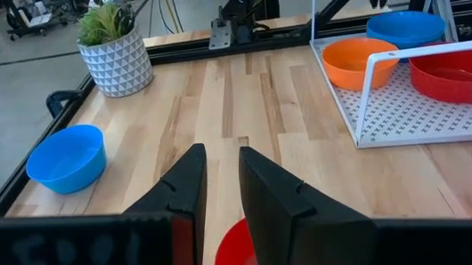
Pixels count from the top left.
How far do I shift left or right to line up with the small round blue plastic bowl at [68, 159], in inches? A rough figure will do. Roughly 9 in to the left.
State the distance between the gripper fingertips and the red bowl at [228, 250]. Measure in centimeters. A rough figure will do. The fingertips are 21 cm from the red bowl at [228, 250].
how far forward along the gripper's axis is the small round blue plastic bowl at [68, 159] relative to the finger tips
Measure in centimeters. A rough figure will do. Roughly 32 cm ahead of the tips.
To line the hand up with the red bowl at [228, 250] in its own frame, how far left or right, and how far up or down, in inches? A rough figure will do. To line the gripper up with the red bowl at [228, 250] in its own frame, it should move 1 in to the right and 7 in down.
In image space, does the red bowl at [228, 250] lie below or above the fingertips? The red bowl at [228, 250] appears below the fingertips in the image.
